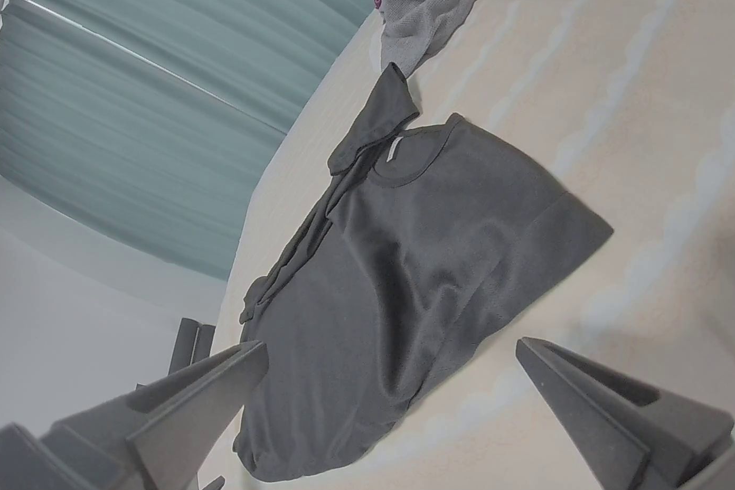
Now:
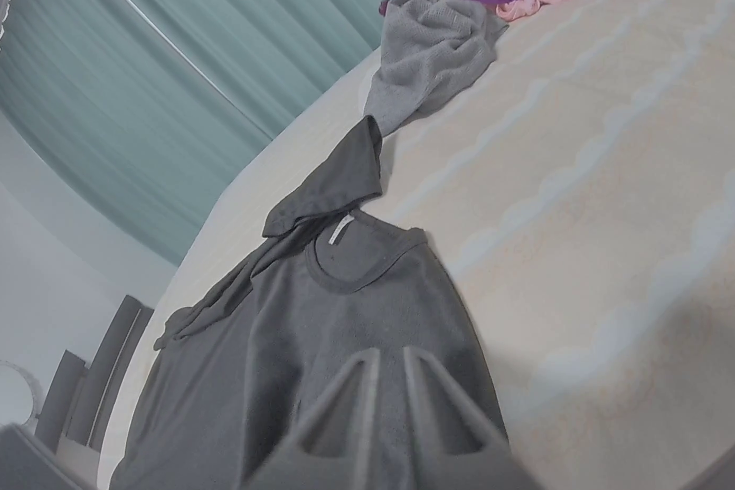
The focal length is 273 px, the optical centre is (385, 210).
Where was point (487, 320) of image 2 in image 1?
[519, 142]
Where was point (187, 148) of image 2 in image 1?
[206, 165]
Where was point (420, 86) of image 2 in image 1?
[424, 32]
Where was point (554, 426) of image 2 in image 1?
[580, 173]
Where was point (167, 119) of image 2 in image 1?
[180, 142]
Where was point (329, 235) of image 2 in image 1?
[385, 156]
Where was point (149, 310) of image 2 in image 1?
[208, 325]
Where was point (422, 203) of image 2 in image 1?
[453, 104]
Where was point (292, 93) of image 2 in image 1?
[294, 86]
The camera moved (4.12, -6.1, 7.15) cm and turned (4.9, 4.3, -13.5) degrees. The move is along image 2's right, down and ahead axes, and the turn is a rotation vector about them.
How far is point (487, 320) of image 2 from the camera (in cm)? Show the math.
In image 1: (519, 142)
Lens distortion: too large to triangulate
Estimated depth ≈ 11.6 cm
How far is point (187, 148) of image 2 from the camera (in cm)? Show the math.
In image 1: (206, 165)
Lens distortion: too large to triangulate
Estimated depth ≈ 151.0 cm
